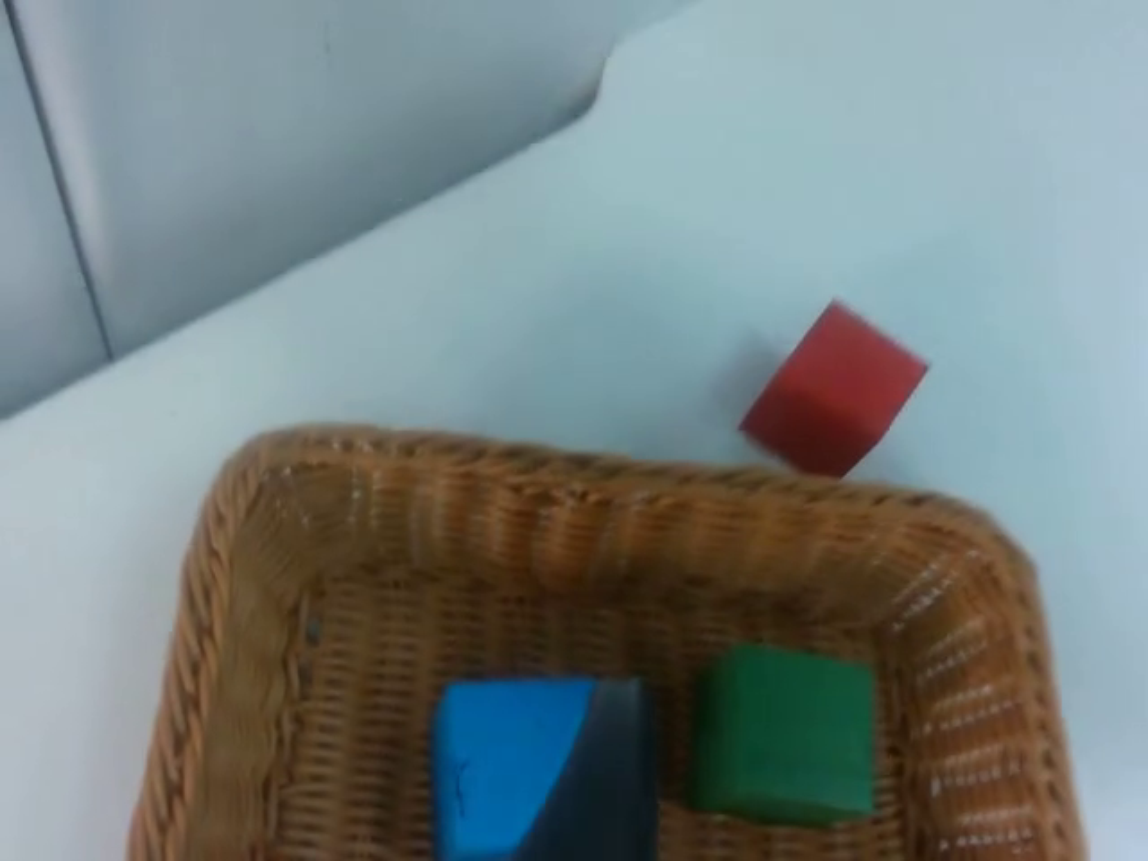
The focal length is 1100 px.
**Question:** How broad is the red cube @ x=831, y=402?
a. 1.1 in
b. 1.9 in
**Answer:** b. 1.9 in

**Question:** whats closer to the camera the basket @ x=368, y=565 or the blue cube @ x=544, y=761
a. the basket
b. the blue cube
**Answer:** b. the blue cube

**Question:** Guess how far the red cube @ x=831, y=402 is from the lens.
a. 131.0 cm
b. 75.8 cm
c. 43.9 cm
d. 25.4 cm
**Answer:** c. 43.9 cm

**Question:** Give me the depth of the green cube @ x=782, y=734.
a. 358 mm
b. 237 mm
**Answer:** a. 358 mm

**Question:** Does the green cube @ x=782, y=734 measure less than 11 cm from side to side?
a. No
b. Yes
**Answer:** b. Yes

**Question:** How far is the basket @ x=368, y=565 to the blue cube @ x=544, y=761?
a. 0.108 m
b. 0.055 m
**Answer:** a. 0.108 m

